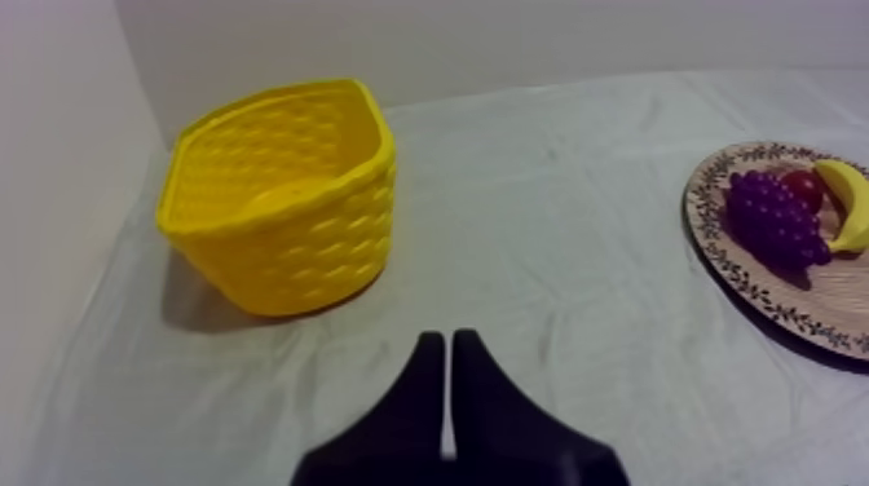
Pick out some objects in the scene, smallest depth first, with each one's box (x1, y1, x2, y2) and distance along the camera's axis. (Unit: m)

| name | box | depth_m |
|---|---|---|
| patterned plate | [684, 142, 869, 361] | 0.316 |
| purple grape bunch | [727, 171, 831, 271] | 0.344 |
| red apple | [781, 171, 824, 213] | 0.375 |
| yellow banana | [815, 160, 869, 252] | 0.379 |
| yellow basket | [156, 80, 394, 315] | 0.530 |

